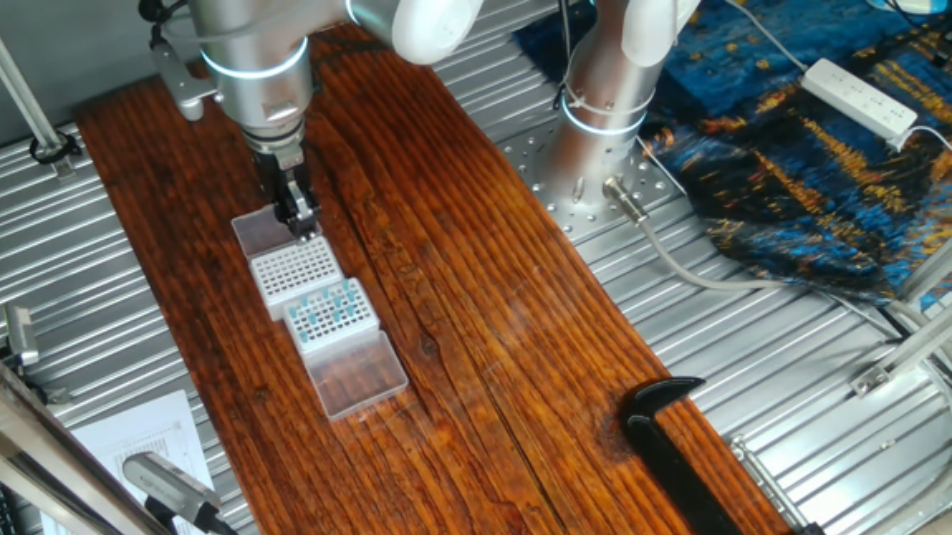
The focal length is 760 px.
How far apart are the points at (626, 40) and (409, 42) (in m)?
0.414
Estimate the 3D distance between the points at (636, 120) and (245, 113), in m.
0.604
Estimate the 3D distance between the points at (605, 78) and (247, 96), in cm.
51.8
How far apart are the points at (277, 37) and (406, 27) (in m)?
0.121
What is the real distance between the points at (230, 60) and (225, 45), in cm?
1.8
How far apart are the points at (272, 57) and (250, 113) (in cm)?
7.5
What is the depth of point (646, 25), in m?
0.925
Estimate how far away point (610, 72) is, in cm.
101.5
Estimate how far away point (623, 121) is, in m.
1.092
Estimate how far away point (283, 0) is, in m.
0.655
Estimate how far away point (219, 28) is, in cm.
66.2
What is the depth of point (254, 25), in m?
0.659
